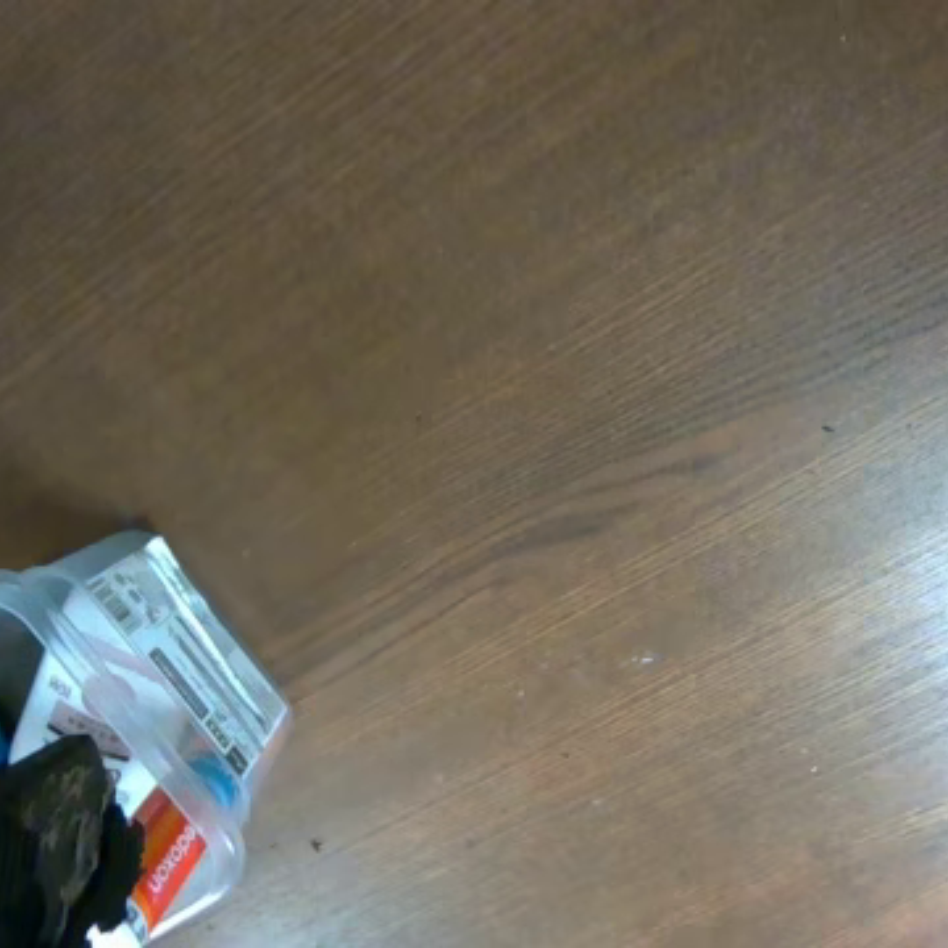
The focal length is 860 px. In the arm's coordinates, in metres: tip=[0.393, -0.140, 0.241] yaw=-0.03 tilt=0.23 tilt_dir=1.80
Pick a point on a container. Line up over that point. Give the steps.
Container: at (109, 614)
Going straight down, the gripper lands at: (561, 430)
Offset right in the picture ≈ -0.155 m
Offset up in the picture ≈ -0.057 m
Picture right, in the arm's axes = (cos(yaw), sin(yaw)) = (cos(-0.03), sin(-0.03)) = (1.000, -0.030)
Picture up, in the arm's axes = (-sin(yaw), cos(yaw)) = (0.030, 1.000)
Move = offset right * picture right + offset up * picture up = -0.155 * (1.000, -0.030) + (-0.057) * (0.030, 1.000) = (-0.157, -0.052) m
Goal = tip + move = (0.393, -0.140) + (-0.157, -0.052) = (0.236, -0.192) m
Length of the move = sqrt((-0.157)^2 + (-0.052)^2) = 0.165 m
Lined up before the move (within 0.02 m)? 0.165 >= 0.02, so no
